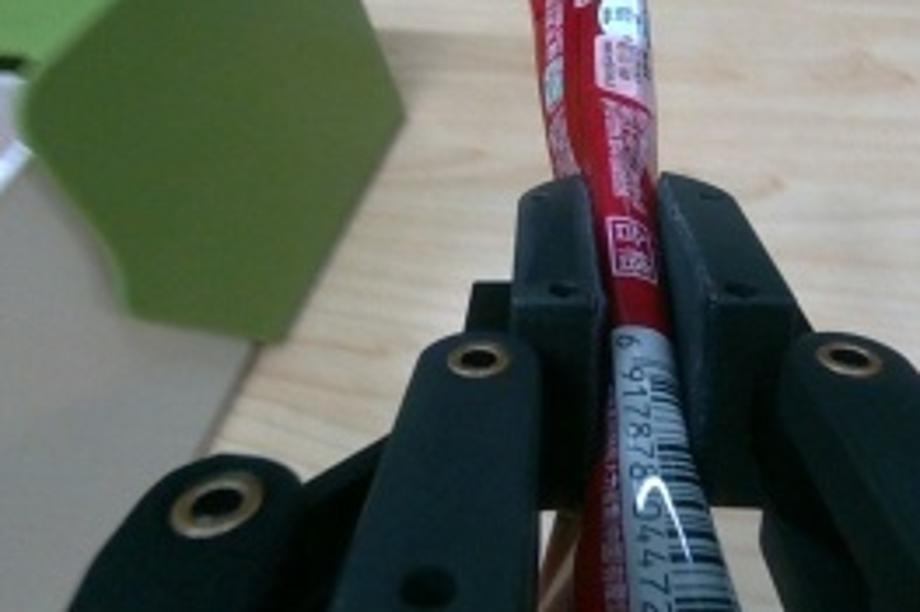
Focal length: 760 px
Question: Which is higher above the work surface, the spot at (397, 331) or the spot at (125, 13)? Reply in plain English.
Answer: It's the spot at (125, 13).

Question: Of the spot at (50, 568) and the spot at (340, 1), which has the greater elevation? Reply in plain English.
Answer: It's the spot at (340, 1).

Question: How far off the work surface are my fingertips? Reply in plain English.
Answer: I'd estimate 125 mm.

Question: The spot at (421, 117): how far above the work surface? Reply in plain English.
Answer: It's 0 mm up.

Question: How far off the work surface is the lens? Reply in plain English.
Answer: It's 214 mm up.

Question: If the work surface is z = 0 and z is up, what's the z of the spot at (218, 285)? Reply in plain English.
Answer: It's 45 mm up.

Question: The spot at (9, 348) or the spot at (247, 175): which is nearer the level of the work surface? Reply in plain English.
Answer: It's the spot at (247, 175).

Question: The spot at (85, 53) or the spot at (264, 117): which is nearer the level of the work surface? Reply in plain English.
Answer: It's the spot at (264, 117).

